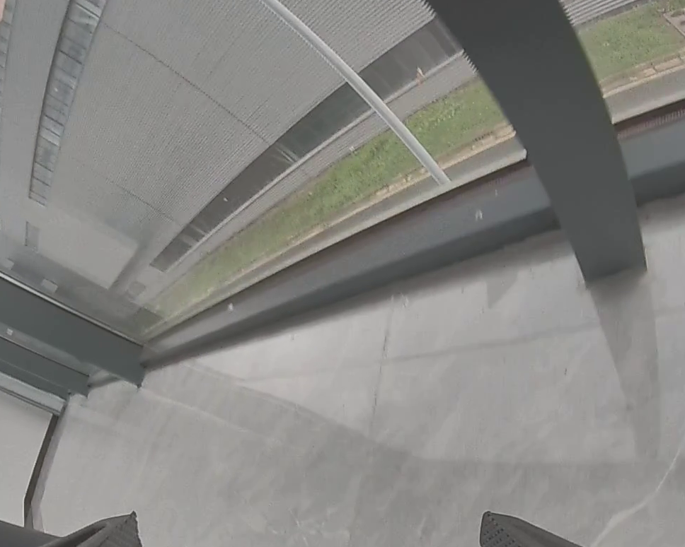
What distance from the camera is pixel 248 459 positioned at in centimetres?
66.2

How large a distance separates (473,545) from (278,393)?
1.591 feet

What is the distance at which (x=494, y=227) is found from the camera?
1.661 feet

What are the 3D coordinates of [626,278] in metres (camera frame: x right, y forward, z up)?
(0.335, 0.379, 0.006)

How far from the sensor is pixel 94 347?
3.915ft

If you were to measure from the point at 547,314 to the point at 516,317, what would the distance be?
0.04m

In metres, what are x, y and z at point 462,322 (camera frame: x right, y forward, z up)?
(0.172, 0.513, -0.067)

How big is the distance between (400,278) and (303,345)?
253 mm

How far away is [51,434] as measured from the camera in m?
2.74

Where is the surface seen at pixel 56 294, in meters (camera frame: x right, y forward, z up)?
(-0.891, 0.953, -0.035)

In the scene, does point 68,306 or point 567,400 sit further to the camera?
point 68,306

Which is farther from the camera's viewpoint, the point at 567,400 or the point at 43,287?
the point at 43,287

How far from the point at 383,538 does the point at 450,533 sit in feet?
0.31

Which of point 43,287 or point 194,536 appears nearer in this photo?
point 194,536

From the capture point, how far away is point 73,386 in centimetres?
217.3

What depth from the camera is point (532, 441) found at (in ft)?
1.16

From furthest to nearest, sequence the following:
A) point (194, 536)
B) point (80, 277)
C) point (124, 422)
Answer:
point (124, 422)
point (80, 277)
point (194, 536)

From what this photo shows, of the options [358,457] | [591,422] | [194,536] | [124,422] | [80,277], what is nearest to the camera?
[591,422]

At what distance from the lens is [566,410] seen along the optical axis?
0.35m

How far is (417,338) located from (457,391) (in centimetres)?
11.8

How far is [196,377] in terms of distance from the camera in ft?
3.46

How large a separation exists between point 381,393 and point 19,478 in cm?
394.3

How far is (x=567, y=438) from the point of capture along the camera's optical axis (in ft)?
1.09
